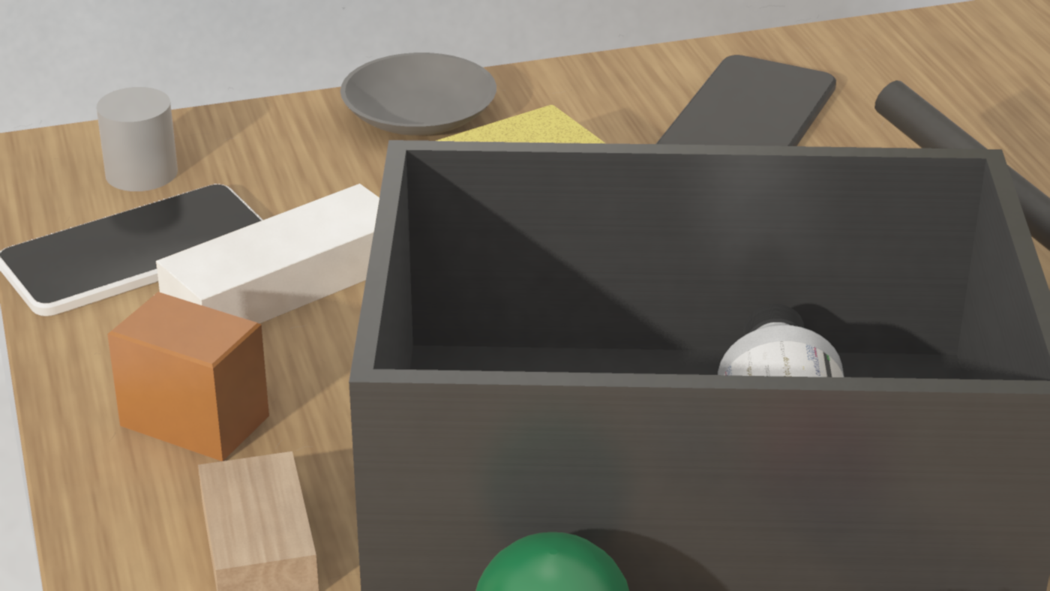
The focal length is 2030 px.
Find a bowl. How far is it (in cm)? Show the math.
Position in the image: (418, 92)
Opposite edges: (340, 94), (494, 94)
Size in pixels = 494 - 340 = 154 px
Real size ≈ 9.5 cm
Depth = focal length × real size / size in pixels = 2030 × 9.5 / 154 = 125.2 cm
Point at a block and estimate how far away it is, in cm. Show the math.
Position in the image: (189, 375)
Opposite edges: (110, 351), (267, 400)
Size in pixels = √((267 - 110)² + (400 - 351)²) = 164 px
Real size ≈ 8.0 cm
Depth = focal length × real size / size in pixels = 2030 × 8.0 / 164 = 99.0 cm
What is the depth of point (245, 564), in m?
0.884
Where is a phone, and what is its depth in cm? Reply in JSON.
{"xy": [752, 105], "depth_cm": 126.1}
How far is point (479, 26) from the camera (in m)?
1.504
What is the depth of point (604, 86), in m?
1.299
